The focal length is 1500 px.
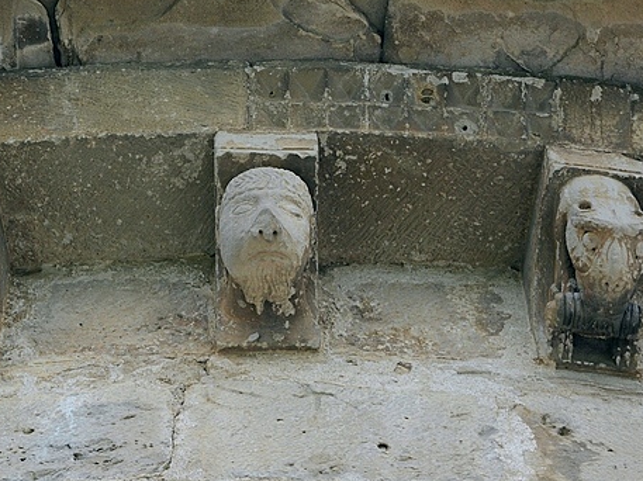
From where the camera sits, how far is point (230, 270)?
3.75 m

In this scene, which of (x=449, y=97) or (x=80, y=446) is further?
(x=449, y=97)

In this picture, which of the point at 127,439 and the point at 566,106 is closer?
the point at 127,439

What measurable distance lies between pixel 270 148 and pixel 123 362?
704 millimetres

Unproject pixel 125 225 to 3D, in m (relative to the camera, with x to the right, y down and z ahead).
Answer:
(-0.55, -0.04, 4.18)

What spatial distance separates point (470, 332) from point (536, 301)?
0.64 ft

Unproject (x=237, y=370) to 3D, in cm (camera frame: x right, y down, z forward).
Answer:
(-21, 33, 378)

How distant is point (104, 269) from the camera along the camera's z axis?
4202 millimetres

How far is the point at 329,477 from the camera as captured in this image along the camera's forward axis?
3.43 meters

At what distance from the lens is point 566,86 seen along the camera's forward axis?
4.23m

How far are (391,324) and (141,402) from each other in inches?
29.2

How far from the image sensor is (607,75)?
14.0ft

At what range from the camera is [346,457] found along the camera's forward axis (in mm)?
3499

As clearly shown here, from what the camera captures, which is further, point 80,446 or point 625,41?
point 625,41

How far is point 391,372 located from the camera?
3812 mm

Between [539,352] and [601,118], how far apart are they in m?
0.72

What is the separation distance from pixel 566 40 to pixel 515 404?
1131 millimetres

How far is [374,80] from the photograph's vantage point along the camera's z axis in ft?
13.8

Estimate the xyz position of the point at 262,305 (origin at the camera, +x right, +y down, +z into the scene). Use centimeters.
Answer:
(-15, 17, 384)

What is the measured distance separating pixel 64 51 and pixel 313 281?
1.01 m

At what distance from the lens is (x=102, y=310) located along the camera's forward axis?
4037 millimetres
